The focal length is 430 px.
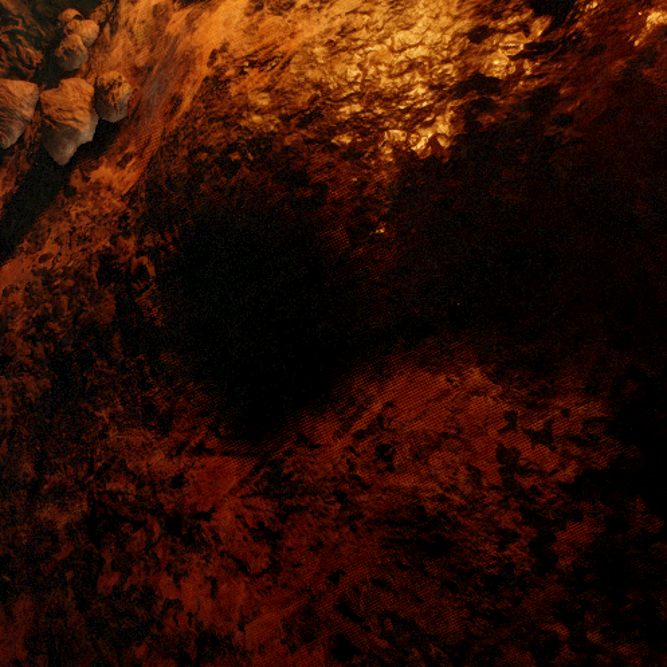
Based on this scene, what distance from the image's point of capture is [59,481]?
1.66 m

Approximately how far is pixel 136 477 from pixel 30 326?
1101 mm

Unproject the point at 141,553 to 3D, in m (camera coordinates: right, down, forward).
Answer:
(-0.66, 0.76, 1.42)

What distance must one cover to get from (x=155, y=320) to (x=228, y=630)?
43.7 inches

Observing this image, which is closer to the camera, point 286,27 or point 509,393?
point 509,393

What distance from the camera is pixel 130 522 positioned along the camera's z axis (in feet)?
4.85

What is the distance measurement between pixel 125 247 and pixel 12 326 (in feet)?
2.69

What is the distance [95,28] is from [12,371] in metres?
2.06

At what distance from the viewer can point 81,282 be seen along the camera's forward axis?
2.02 metres

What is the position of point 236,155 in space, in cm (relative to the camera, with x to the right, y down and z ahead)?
(-34, -63, 152)

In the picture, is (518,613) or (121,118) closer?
(518,613)

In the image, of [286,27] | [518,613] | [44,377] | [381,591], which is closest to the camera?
[518,613]

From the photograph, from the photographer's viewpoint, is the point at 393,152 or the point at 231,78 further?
the point at 231,78

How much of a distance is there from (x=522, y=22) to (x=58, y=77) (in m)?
2.71

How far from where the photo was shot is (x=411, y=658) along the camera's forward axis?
101 cm

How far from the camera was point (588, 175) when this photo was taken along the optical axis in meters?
1.09

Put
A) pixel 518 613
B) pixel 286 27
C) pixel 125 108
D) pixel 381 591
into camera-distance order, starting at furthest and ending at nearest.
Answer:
pixel 125 108
pixel 286 27
pixel 381 591
pixel 518 613

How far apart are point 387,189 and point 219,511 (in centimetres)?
114

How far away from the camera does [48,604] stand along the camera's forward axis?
1.46 meters

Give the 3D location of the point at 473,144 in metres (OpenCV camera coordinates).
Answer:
(0.38, -0.52, 1.21)

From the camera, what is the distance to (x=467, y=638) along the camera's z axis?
96cm

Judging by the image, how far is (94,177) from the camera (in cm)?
223

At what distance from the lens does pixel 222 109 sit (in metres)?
1.64
